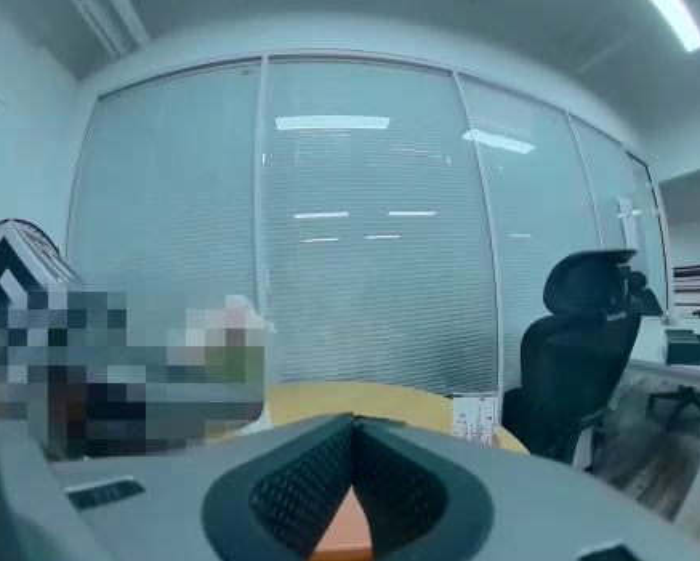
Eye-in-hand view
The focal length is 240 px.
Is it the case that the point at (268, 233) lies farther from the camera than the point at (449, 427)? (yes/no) yes
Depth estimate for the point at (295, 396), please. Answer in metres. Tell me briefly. Close to 0.843 m.
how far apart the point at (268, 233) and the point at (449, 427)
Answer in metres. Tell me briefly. The distance is about 0.978 m.
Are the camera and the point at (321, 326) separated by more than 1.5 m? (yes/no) no
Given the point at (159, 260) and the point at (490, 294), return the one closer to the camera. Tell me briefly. The point at (159, 260), I think.
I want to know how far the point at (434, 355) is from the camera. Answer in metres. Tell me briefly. The point at (434, 355) sits about 1.080 m away.
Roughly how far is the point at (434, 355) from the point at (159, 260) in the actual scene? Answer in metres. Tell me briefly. Around 1.358 m, point to point.
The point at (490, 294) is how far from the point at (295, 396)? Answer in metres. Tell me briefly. About 1.054 m apart.
